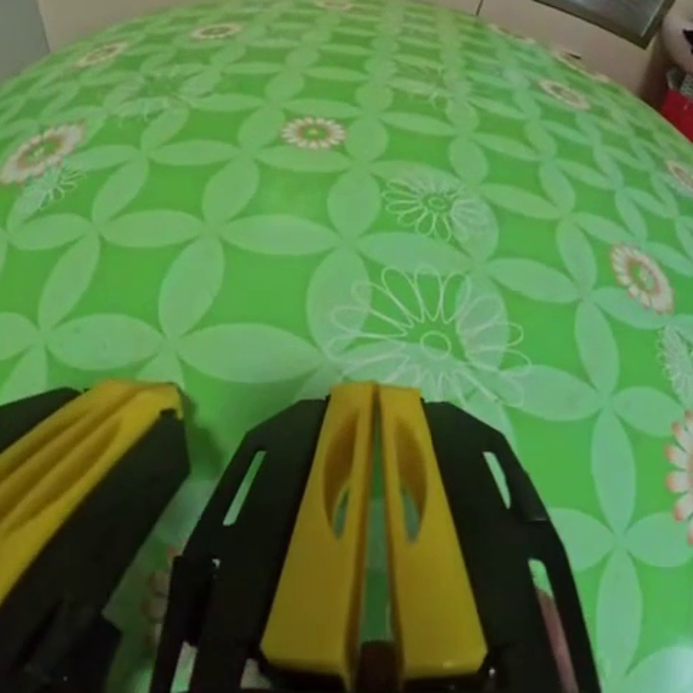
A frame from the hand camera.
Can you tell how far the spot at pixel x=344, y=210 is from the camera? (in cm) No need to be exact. around 28 cm
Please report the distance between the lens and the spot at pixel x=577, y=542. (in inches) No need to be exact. around 7 in
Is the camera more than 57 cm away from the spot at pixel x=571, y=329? nope
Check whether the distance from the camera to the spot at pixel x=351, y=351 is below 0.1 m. nope
